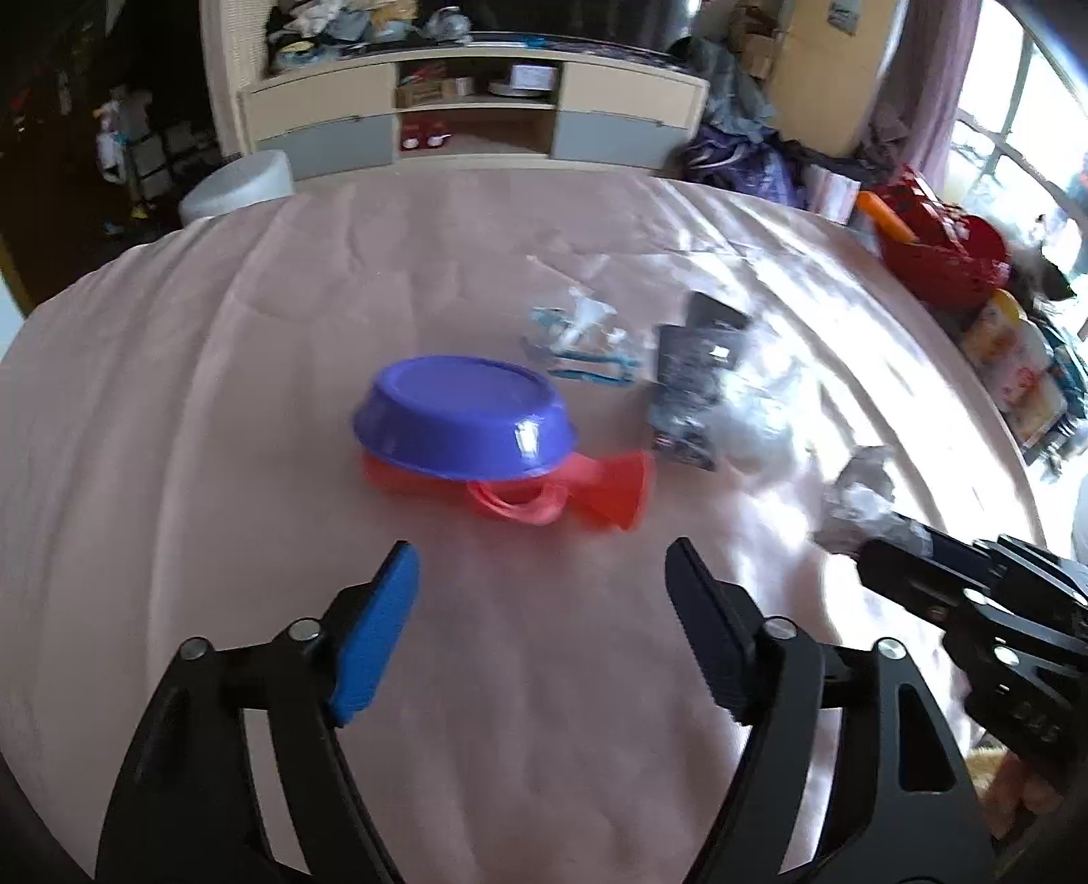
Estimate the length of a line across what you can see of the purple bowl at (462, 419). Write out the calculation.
Actual size ≈ 6.6 cm
Edge pixels: (356, 412), (570, 424)
Apparent size = √((570 - 356)² + (424 - 412)²) = 214 px
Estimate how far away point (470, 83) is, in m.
0.96
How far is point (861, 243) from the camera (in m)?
0.35
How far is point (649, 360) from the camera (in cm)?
19.2
